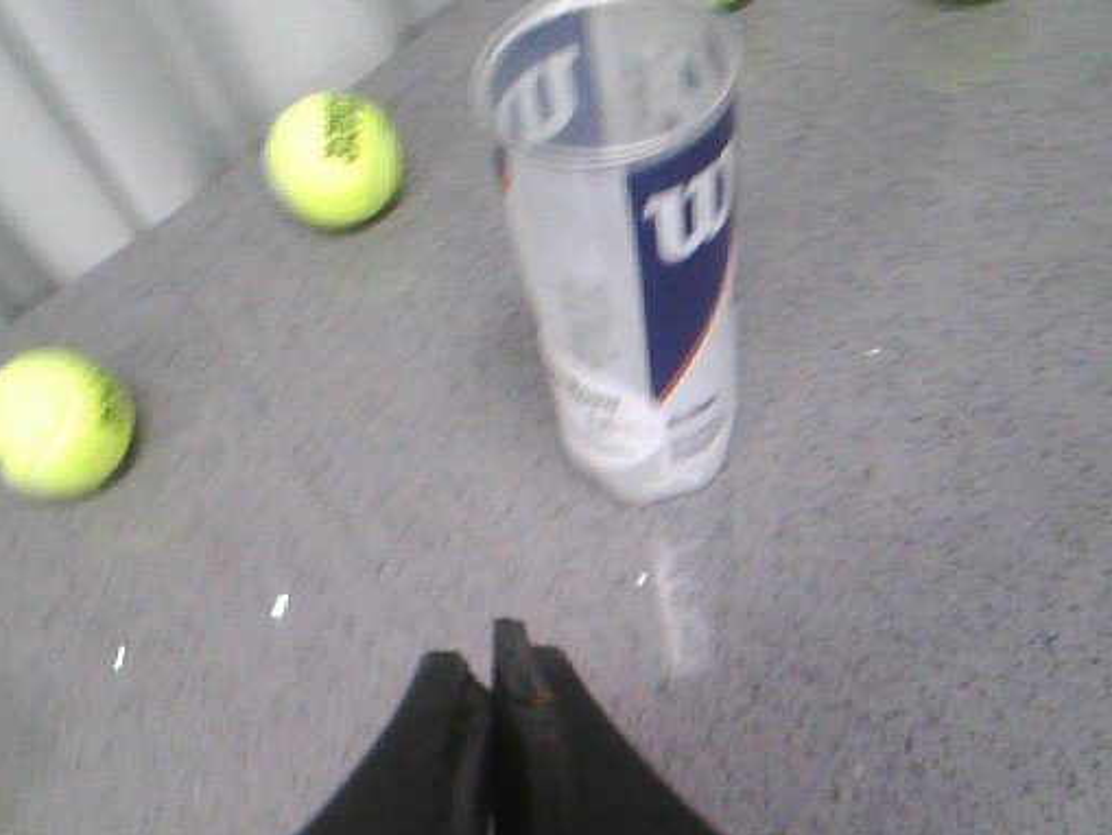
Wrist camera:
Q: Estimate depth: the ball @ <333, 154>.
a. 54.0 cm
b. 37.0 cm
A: a. 54.0 cm
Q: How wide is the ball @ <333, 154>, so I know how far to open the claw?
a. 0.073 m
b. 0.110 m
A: a. 0.073 m
